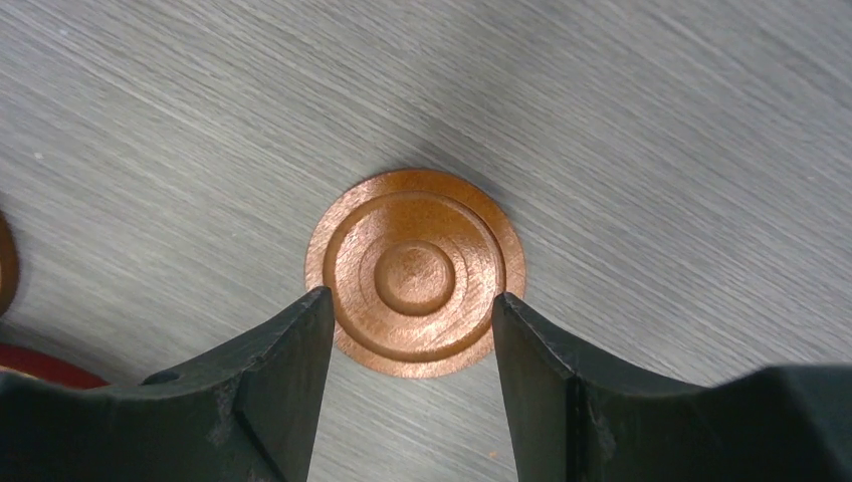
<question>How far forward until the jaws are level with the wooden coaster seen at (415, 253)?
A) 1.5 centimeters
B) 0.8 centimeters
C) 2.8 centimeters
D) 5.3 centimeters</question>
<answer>D)</answer>
